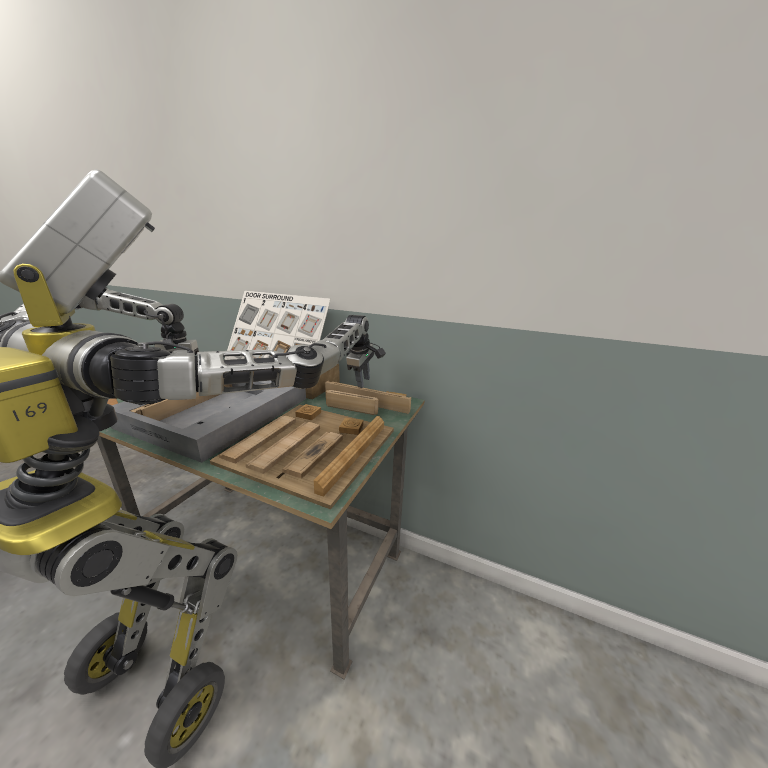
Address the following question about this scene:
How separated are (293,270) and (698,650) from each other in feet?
6.676

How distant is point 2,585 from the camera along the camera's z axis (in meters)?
1.279

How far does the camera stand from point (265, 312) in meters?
1.247

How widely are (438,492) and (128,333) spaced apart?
1.985 meters

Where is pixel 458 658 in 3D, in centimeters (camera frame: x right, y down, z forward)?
(26.2, 96.6, 109.7)

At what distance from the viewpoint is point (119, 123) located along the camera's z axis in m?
1.359

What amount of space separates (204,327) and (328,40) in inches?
48.46

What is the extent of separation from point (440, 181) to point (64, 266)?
93.0 cm

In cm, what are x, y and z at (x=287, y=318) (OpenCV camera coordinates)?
(-37.3, -25.3, 120.5)

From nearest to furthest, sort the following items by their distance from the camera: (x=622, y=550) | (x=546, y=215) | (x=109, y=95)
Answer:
(x=546, y=215)
(x=622, y=550)
(x=109, y=95)

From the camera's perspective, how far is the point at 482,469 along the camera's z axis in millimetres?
1215

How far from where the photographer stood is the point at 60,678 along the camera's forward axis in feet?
3.315

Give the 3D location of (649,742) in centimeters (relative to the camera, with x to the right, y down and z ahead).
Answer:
(78.3, 105.7, 91.9)

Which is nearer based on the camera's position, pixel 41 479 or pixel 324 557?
pixel 41 479

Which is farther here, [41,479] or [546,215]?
[546,215]

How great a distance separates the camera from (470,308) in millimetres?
1033

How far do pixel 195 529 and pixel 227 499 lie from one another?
0.221 metres

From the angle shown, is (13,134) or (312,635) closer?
(312,635)

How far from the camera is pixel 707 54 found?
667 millimetres

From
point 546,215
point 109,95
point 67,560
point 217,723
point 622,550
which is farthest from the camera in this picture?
point 109,95

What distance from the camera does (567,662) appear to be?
3.598 ft

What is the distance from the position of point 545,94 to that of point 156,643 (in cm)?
208.0

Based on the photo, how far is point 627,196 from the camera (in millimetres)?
791
